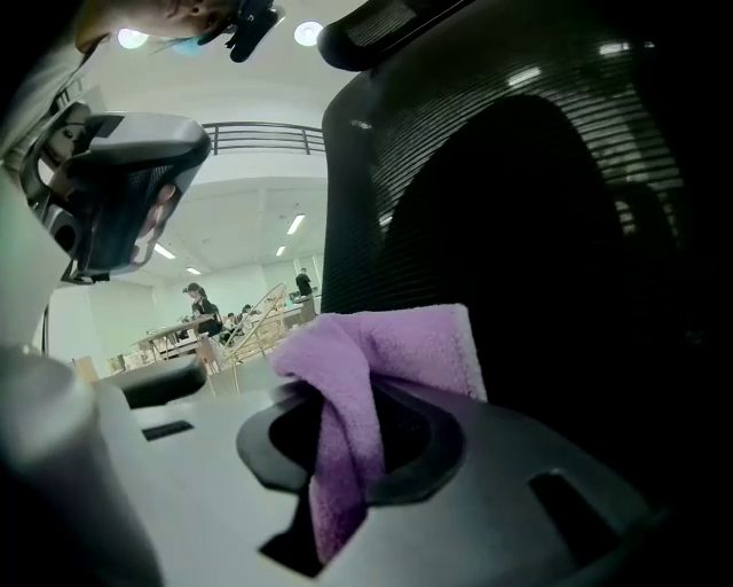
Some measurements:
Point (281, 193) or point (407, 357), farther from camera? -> point (281, 193)
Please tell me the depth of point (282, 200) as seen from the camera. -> 2.97 m
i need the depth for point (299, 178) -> 2.28 m
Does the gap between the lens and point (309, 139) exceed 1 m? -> yes
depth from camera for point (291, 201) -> 3.13 m
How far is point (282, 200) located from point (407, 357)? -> 3.74 m
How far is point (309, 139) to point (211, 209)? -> 2.15 m
